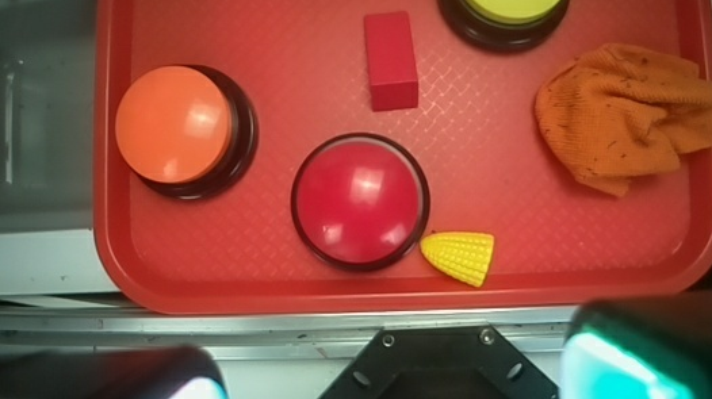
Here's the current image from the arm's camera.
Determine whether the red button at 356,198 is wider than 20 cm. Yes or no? no
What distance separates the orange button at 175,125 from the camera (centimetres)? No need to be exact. about 26 cm
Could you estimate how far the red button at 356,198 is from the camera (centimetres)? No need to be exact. about 25 cm
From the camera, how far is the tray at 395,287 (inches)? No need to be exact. about 11 in
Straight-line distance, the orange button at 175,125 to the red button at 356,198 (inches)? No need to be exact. about 5 in
